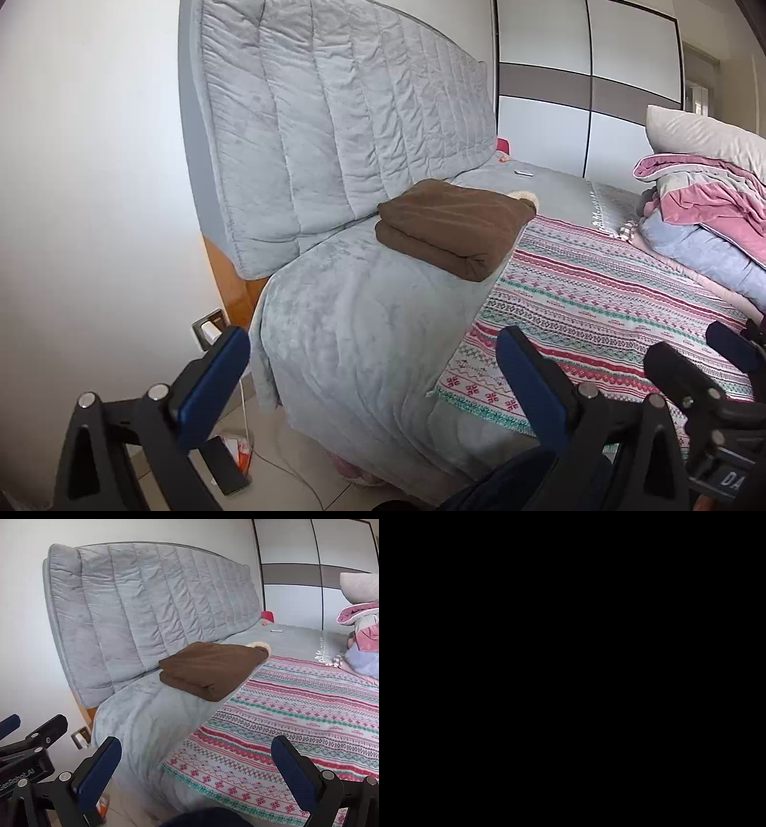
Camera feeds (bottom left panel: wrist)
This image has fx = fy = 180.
Tell me the distance from the viewpoint to the brown garment near x=213, y=669. Roughly is fine.
Answer: The range from the camera to the brown garment near x=213, y=669 is 613mm.
Report the depth value at the patterned blanket near x=313, y=713. Roughly is fine.
Answer: The patterned blanket near x=313, y=713 lies at roughly 410mm from the camera.
Camera-wise, the surface at x=104, y=576 or the surface at x=329, y=698, which is closer?
Answer: In the comparison between the surface at x=104, y=576 and the surface at x=329, y=698, the closer to the camera is the surface at x=329, y=698.
From the camera, how far is the surface at x=230, y=571? Roughly is fine.
Answer: The surface at x=230, y=571 appears at a camera distance of 1279mm.
Distance between the patterned blanket near x=313, y=713 and the surface at x=193, y=714 please
Roughly is fine.
Answer: The patterned blanket near x=313, y=713 and the surface at x=193, y=714 sit about 349mm from each other.
By how much does the camera's distance to the surface at x=123, y=613 exceed its distance to the surface at x=157, y=789? Roughly is fine.
Answer: The camera's distance to the surface at x=123, y=613 is greater than its distance to the surface at x=157, y=789 by 281mm.
How far would I have to move to get from the brown garment near x=213, y=669 to the surface at x=119, y=622 in a straight line? Roughly is fine.
Answer: From the brown garment near x=213, y=669 to the surface at x=119, y=622 it is 385mm.
